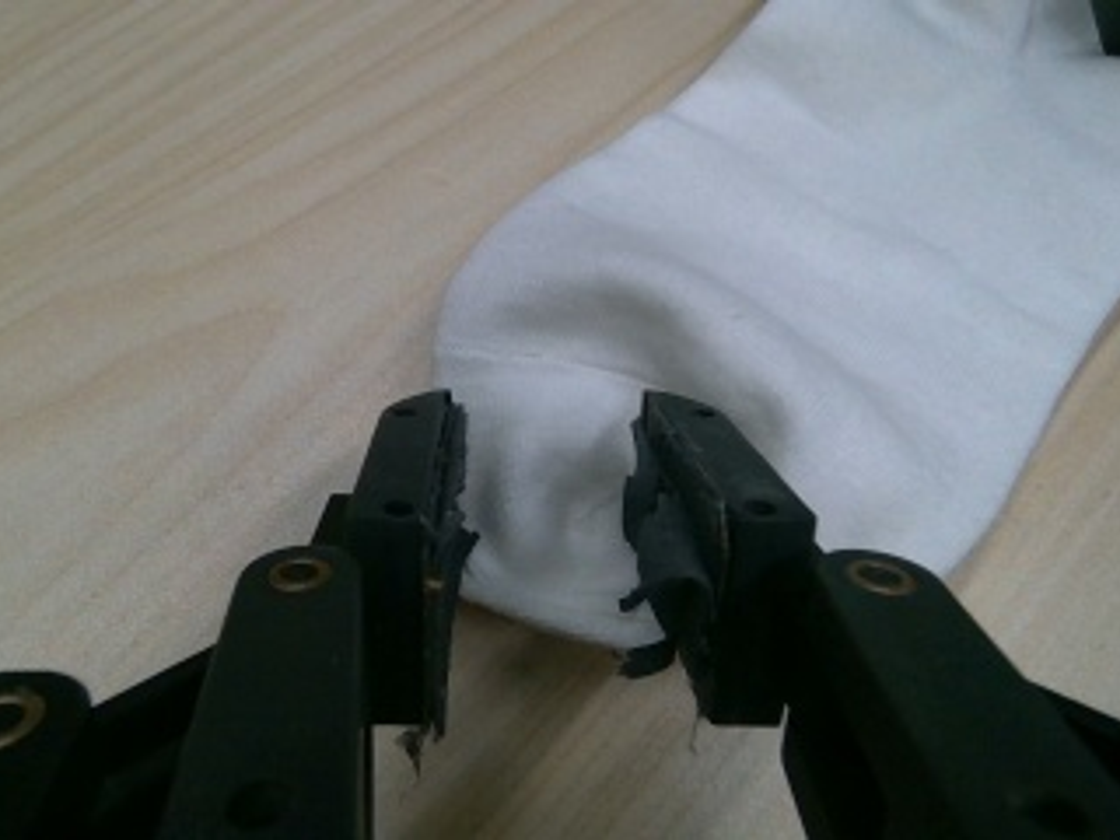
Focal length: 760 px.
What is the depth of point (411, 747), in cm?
10.1
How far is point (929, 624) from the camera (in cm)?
6.2
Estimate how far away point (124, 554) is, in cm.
11.2
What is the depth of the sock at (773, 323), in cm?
11.9
